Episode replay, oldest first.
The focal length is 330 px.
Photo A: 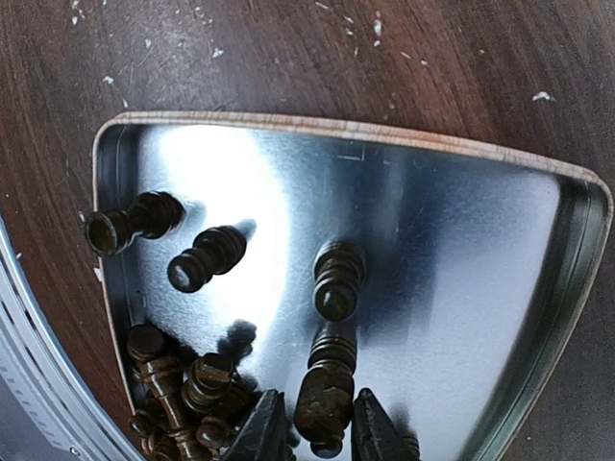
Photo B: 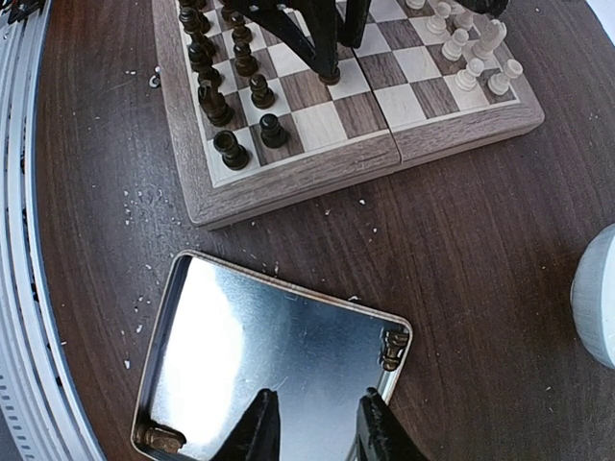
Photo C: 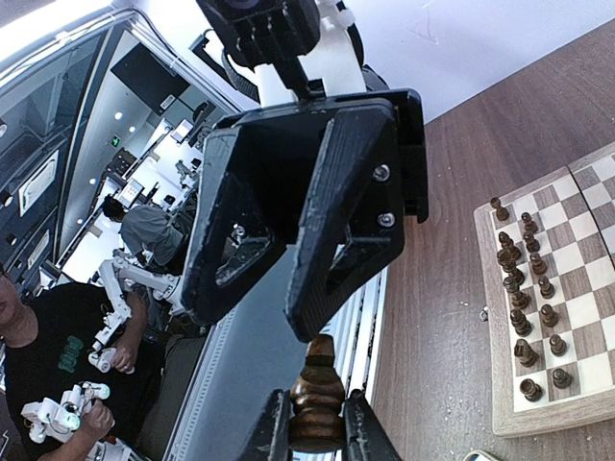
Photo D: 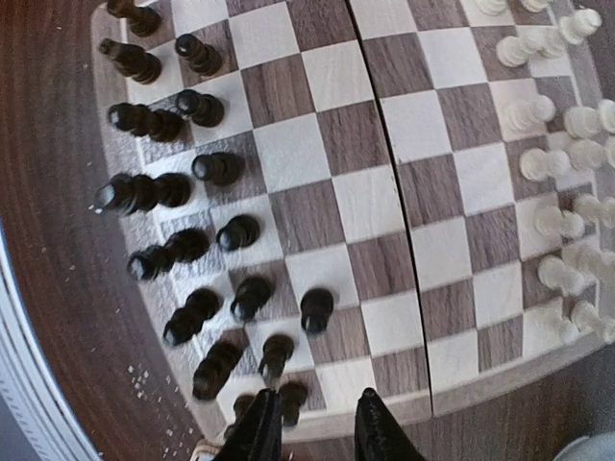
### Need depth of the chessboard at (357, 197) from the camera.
145 mm

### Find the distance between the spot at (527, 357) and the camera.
153 mm

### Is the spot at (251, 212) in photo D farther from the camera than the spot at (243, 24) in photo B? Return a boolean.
False

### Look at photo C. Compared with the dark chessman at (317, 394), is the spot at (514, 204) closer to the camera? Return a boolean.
False

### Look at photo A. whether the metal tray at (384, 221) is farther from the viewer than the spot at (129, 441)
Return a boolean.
False

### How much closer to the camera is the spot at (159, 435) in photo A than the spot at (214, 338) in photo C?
689 mm

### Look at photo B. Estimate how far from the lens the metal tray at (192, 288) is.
215 mm

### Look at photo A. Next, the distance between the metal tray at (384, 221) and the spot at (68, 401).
226 mm

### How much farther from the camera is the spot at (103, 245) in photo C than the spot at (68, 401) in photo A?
3266 mm

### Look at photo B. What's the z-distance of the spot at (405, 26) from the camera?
220 mm

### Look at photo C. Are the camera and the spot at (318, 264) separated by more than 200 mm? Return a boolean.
False

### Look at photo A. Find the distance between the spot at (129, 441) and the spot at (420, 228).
210 mm

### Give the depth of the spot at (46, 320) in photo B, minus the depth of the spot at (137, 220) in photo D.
57 mm

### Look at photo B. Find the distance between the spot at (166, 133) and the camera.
233 mm

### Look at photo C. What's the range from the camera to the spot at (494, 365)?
262 mm

